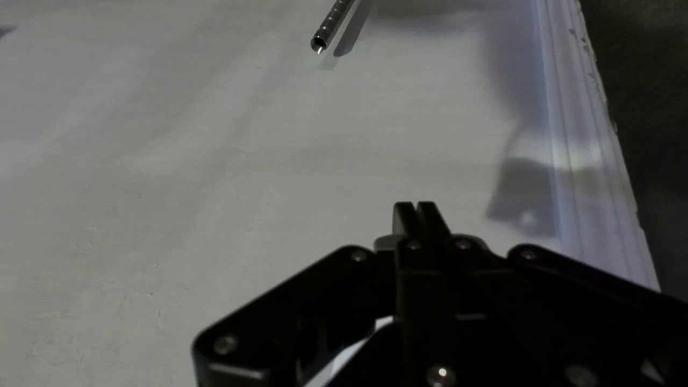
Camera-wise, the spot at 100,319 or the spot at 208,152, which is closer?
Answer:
the spot at 100,319
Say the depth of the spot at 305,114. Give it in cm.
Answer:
46.4 centimetres
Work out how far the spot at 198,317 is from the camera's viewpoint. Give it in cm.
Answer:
30.5 centimetres
